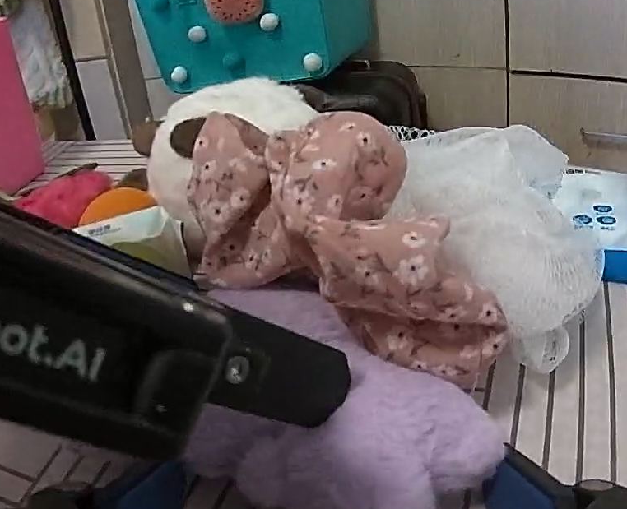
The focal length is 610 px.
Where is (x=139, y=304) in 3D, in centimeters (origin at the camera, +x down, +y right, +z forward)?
(0.5, -2.0, 6.8)

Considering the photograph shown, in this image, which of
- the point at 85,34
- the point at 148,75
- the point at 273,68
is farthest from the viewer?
the point at 85,34

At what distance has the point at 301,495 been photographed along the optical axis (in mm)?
129

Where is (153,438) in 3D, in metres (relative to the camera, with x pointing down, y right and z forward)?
(0.022, -0.020, 0.071)

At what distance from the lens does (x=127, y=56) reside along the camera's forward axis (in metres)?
1.32

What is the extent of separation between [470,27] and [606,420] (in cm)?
90.2

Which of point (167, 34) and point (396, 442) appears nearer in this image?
point (396, 442)

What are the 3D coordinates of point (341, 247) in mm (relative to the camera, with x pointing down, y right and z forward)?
(-2, 6, 139)

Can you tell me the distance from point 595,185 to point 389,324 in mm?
159

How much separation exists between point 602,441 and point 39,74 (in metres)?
1.47

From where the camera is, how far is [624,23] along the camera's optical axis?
848 millimetres

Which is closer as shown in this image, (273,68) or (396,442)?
(396,442)

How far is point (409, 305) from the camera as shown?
0.14 meters

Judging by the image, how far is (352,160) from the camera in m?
0.15

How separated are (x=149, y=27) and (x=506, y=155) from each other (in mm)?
862

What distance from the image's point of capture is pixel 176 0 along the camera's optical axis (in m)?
0.87

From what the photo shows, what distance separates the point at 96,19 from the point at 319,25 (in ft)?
2.35

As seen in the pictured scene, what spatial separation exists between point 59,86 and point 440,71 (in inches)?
35.94

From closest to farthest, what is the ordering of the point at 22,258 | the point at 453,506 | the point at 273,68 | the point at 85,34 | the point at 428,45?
the point at 22,258 → the point at 453,506 → the point at 273,68 → the point at 428,45 → the point at 85,34

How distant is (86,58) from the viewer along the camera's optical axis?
4.452 feet

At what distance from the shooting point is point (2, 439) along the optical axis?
186 millimetres

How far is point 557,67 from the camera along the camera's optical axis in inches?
36.59

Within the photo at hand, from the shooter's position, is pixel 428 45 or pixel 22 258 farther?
pixel 428 45
